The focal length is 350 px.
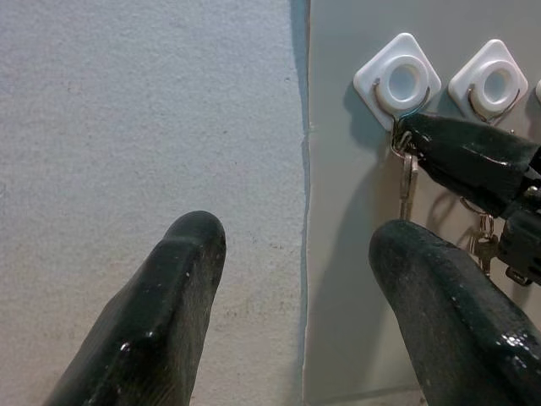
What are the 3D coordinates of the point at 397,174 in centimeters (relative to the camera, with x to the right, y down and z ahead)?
(8.0, -1.8, 21.8)

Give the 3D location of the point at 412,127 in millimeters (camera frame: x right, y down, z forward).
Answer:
(78, -41, 191)

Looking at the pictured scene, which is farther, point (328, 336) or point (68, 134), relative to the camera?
point (328, 336)

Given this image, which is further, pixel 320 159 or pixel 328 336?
pixel 328 336

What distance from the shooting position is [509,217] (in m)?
0.169

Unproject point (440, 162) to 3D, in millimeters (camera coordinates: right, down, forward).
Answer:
(90, -21, 184)

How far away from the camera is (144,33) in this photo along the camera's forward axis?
0.586 ft

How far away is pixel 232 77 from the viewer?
0.192 metres

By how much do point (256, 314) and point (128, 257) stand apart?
8.8 cm

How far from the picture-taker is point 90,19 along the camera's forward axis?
0.566 feet

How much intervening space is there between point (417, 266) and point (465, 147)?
0.410 ft

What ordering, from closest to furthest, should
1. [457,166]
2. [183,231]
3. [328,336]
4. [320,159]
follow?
[183,231], [457,166], [320,159], [328,336]

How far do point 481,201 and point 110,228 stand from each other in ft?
0.664

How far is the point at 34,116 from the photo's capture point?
0.579 feet

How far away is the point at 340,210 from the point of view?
0.716 ft

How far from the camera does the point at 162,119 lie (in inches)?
7.45

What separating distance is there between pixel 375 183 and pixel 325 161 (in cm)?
3.6

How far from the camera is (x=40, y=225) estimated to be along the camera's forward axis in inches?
7.45

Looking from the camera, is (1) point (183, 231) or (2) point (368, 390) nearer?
(1) point (183, 231)

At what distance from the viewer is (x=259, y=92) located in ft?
0.643

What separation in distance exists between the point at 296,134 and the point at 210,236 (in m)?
0.130

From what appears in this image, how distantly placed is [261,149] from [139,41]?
8.5cm

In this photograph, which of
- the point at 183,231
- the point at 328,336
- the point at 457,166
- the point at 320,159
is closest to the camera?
the point at 183,231
